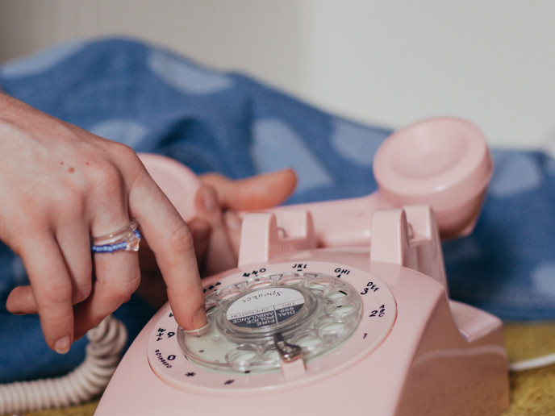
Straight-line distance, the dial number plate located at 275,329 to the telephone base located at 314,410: 2.5 inches.
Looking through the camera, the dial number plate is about 16.6 inches away.
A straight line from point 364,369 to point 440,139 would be 9.1 inches long.
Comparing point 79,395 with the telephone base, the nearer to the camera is the telephone base.
